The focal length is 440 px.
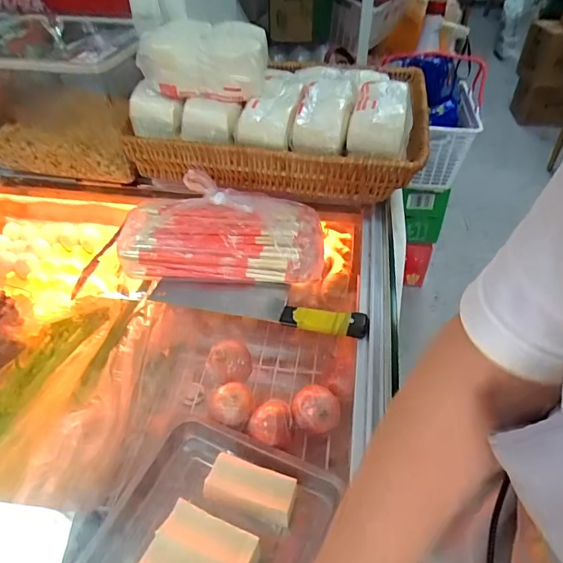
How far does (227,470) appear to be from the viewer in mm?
592

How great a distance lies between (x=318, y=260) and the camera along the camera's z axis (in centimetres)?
58.3

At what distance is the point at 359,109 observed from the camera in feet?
1.840

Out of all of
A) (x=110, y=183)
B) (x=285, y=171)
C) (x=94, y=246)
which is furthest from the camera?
(x=94, y=246)

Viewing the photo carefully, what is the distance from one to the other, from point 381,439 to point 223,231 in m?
0.362

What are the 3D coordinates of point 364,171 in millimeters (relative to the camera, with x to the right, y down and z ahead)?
(108, -142, 569)

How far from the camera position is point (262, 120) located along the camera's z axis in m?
0.556

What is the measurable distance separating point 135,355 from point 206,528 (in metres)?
0.301

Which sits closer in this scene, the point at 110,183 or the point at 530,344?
the point at 530,344

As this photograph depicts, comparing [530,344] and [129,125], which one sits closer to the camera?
[530,344]

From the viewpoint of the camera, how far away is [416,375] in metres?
0.299

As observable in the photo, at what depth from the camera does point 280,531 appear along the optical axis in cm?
59.5

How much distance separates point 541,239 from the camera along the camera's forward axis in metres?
0.220

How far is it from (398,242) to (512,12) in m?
2.423

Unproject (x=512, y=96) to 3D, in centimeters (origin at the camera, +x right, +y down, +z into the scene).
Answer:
(111.7, -89.5, 212.2)

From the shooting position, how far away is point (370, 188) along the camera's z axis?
1.958 feet

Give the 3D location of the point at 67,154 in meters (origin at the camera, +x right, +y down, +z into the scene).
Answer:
(-0.346, -0.206, 0.710)

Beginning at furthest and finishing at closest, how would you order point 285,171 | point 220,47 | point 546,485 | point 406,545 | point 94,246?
point 94,246, point 285,171, point 220,47, point 406,545, point 546,485

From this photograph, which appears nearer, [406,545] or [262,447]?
[406,545]

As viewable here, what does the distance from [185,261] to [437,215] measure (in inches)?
42.41

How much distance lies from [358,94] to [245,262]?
275mm

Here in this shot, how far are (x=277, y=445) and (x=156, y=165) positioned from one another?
0.446m

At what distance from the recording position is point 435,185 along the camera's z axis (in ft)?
4.132
